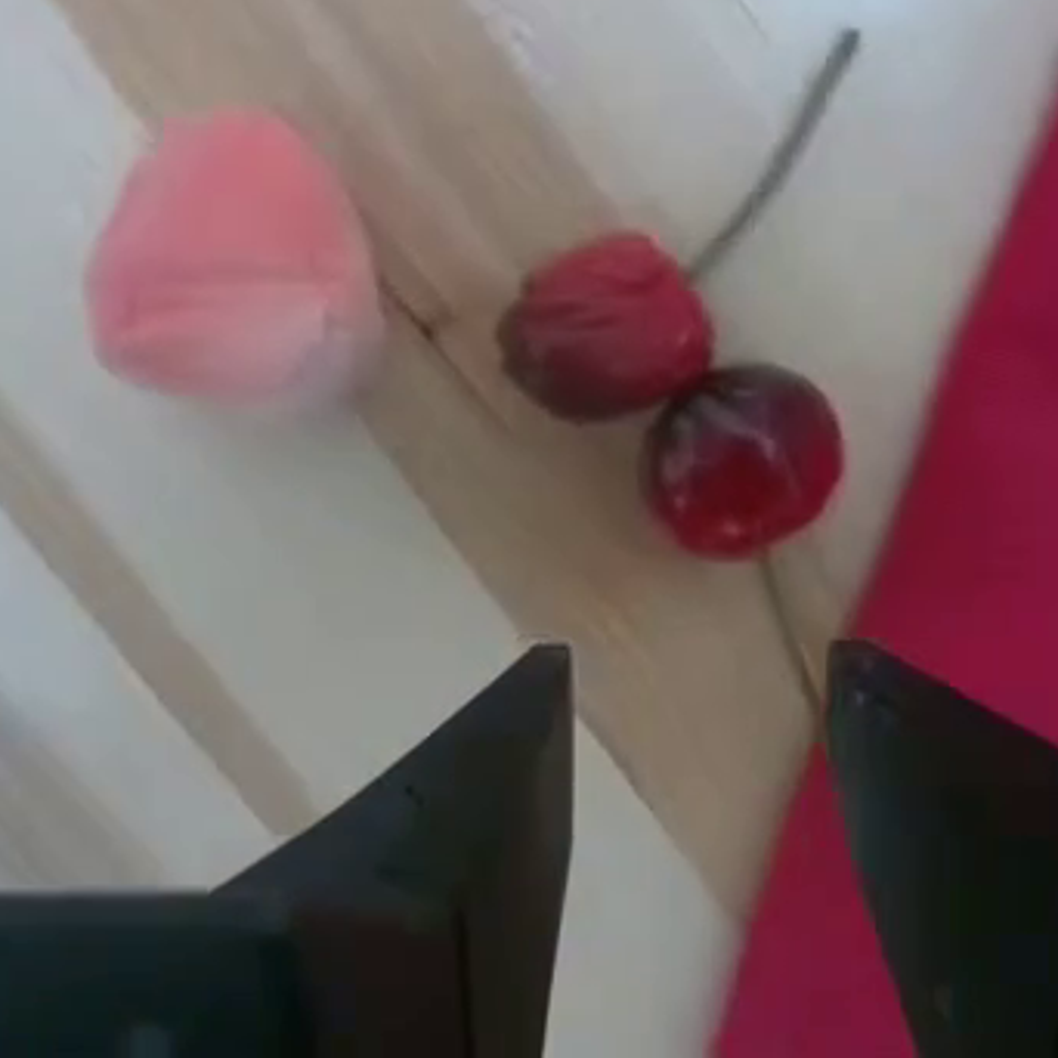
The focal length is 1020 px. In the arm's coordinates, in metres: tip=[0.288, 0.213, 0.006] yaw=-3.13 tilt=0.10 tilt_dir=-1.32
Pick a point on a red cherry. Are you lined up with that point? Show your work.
Red cherry: pixel (744, 440)
Spot straight below the gripper: (697, 628)
Gap right in the image ≈ 0.003 m
Gap up in the image ≈ 0.025 m
Image right, in the arm's axes = (cos(yaw), sin(yaw)) = (cos(-3.13), sin(-3.13)) = (-1.000, -0.012)
Image up, in the arm's axes = (-sin(yaw), cos(yaw)) = (0.012, -1.000)
Move = gap right * image right + gap up * image up = 0.003 * (-1.000, -0.012) + 0.025 * (0.012, -1.000) = (-0.003, -0.025) m
New position = tip + move = (0.288, 0.213) + (-0.003, -0.025) = (0.285, 0.188) m
Distance to move = sqrt((-0.003)^2 + (-0.025)^2) = 0.025 m
Lined up (within 0.02 m)? 0.025 >= 0.02, so no
